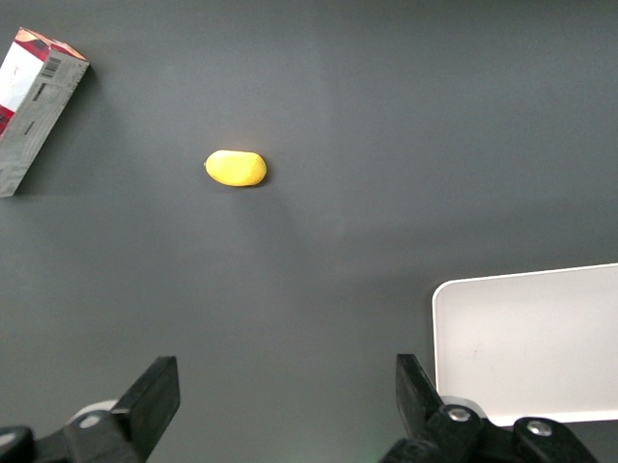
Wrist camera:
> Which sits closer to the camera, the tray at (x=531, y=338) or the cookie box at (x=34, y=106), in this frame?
the cookie box
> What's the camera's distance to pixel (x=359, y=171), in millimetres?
552 mm
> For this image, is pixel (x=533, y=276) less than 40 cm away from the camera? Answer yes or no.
no
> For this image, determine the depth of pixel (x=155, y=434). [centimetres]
12.8 cm
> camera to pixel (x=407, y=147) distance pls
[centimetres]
54.2 cm
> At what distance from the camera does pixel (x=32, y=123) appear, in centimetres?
50.8 cm
